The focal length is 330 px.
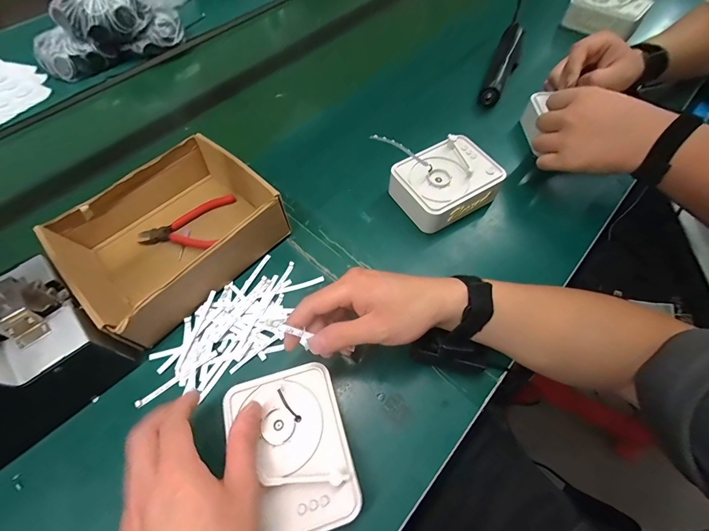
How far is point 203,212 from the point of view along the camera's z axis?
447mm

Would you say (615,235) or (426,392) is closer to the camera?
(426,392)

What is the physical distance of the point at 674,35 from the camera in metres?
0.535

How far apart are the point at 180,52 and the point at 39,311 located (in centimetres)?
64.3

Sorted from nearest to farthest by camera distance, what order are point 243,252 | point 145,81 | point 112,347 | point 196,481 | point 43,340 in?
point 196,481, point 43,340, point 112,347, point 243,252, point 145,81

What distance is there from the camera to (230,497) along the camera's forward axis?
0.215 metres

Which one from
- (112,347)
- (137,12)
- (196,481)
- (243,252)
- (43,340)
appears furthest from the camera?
(137,12)

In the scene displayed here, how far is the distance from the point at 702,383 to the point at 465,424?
189 mm

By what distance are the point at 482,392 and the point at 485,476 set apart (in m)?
0.163

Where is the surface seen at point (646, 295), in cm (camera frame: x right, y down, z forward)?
(41.2, 4.2, 46.4)

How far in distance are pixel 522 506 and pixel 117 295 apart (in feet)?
1.781

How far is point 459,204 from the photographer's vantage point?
407 mm

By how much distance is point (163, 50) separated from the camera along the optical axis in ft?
2.189

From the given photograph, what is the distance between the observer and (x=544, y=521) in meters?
0.383

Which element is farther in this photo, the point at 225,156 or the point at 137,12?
the point at 137,12

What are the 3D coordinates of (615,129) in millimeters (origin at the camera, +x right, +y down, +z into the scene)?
(285, -148, 360)

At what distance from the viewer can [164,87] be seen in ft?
2.403

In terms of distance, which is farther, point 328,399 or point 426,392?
point 426,392

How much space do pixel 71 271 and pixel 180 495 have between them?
31.8 centimetres

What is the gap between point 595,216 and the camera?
47.2cm

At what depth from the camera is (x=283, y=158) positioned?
0.818 metres

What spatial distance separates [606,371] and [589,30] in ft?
2.218

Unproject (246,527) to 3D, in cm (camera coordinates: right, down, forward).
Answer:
(-7.0, 17.0, 21.4)
